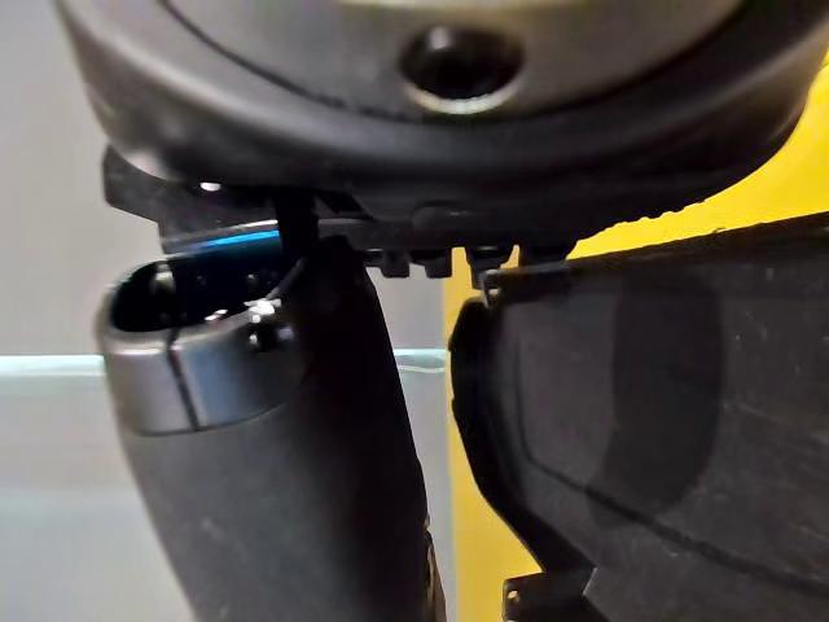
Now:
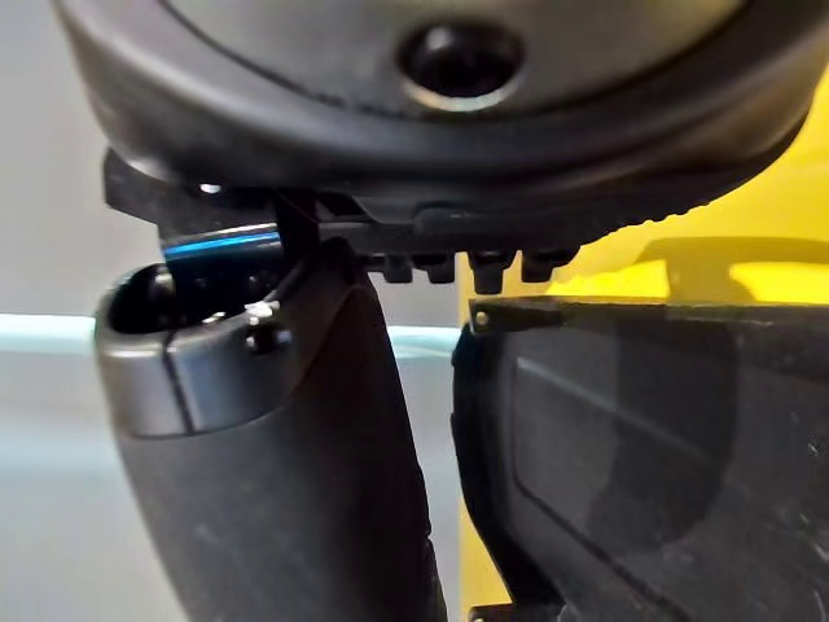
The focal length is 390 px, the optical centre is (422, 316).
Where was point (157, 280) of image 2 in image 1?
on the gripper
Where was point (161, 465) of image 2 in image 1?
on the gripper
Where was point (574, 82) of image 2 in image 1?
on the gripper
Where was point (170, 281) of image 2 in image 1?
on the gripper
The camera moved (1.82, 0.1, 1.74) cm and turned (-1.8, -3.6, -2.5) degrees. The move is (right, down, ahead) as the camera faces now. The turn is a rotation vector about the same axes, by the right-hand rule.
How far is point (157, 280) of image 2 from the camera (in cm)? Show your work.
Same point in image 1: it moves with the camera, so can't triangulate
Depth ~ 6.0 cm
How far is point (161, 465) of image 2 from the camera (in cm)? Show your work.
Same point in image 1: it moves with the camera, so can't triangulate
Depth ~ 5.6 cm
